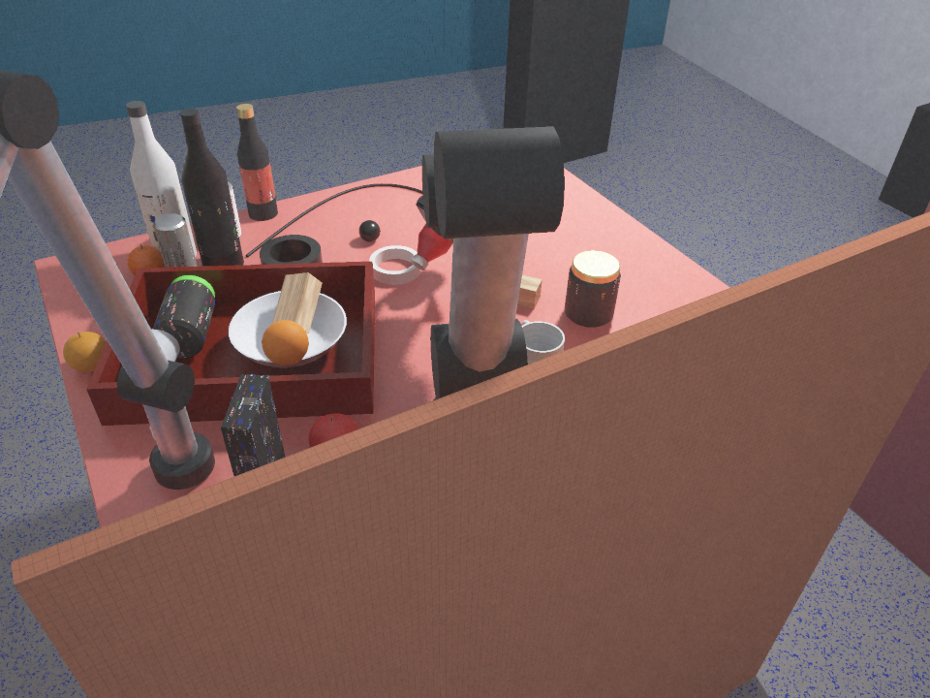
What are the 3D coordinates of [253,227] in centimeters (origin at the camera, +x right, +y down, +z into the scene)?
(-43.1, -24.8, 155.3)

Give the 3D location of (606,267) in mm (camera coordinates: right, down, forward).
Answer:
(238, -137, 1276)

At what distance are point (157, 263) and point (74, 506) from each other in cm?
104.7

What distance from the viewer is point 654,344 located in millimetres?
723

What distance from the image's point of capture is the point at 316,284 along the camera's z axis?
1.272m

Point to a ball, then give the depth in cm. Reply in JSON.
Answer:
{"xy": [369, 231], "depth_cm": 148.9}

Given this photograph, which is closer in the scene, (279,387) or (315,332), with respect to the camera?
(279,387)

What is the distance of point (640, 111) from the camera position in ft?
13.576

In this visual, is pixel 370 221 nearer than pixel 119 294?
No

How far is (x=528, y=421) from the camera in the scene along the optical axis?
0.691m

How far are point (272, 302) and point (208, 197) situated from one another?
8.57 inches

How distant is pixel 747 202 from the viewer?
11.200ft

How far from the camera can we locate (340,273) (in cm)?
133.3

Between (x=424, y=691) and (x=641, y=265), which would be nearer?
(x=424, y=691)

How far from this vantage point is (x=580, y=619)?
3.375ft

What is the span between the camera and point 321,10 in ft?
13.178

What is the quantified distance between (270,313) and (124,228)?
2197 mm

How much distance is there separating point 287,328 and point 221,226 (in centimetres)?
35.1
